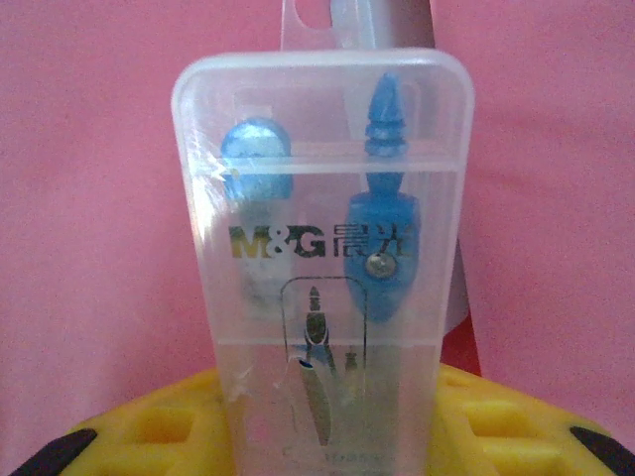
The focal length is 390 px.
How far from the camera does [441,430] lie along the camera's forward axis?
0.215ft

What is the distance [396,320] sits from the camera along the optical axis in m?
0.066

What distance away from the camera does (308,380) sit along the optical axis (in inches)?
2.72

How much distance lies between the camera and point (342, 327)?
0.066m

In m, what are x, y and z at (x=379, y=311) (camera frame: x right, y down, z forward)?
(0.010, 0.012, 0.065)

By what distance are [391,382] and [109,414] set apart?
50 millimetres

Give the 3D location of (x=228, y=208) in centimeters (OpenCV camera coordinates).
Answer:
(-1.4, -0.5, 6.1)

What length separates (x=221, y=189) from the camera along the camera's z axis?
6.0 cm

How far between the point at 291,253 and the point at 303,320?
0.012 meters

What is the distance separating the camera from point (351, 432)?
0.072 meters

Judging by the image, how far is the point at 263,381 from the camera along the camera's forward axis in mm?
70

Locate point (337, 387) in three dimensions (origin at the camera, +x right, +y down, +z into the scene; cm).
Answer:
(0.4, 2.6, 6.9)

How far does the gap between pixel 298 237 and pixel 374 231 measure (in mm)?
12

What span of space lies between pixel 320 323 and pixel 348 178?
0.98 inches

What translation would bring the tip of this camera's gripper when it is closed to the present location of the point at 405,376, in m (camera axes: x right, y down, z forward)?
(0.013, -0.011, -0.024)

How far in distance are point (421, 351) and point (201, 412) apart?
1.59 inches

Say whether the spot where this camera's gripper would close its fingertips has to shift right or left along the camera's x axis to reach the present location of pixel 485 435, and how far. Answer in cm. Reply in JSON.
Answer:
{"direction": "right", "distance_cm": 2.6}

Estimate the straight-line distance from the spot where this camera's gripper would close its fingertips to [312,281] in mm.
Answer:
40

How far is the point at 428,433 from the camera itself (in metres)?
0.073

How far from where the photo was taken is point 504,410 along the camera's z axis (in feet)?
0.219
